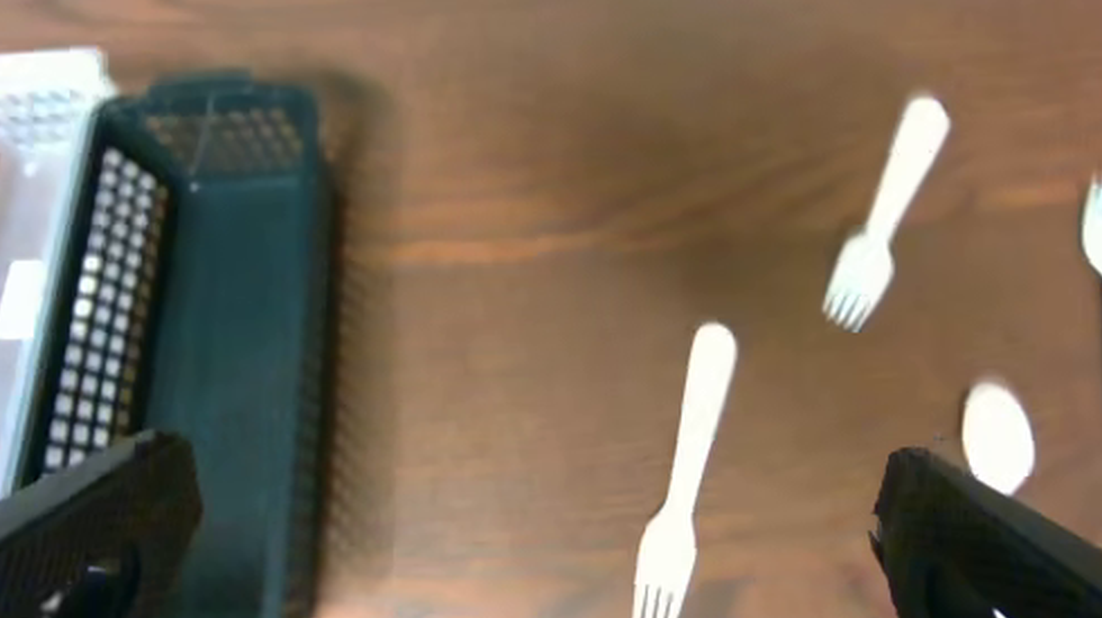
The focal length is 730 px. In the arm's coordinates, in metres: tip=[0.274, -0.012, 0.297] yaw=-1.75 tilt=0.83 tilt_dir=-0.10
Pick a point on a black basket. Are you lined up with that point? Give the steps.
Black basket: at (190, 288)
Where the gripper would land if it went straight down: (585, 529)
Error right in the image ≈ -0.234 m
Error up in the image ≈ 0.131 m
Image right, in the arm's axes = (cos(yaw), sin(yaw)) = (cos(-1.75), sin(-1.75)) = (-0.178, -0.984)
Image up, in the arm's axes = (-sin(yaw), cos(yaw)) = (0.984, -0.178)
Move = error right × image right + error up × image up = -0.234 × (-0.178, -0.984) + 0.131 × (0.984, -0.178) = (0.171, 0.207) m
Target = tip + move = (0.274, -0.012) + (0.171, 0.207) = (0.445, 0.195) m
Length of the move = √(0.171² + 0.207²) = 0.268 m
Lined up (within 0.02 m)? 0.268 ≥ 0.02, so no
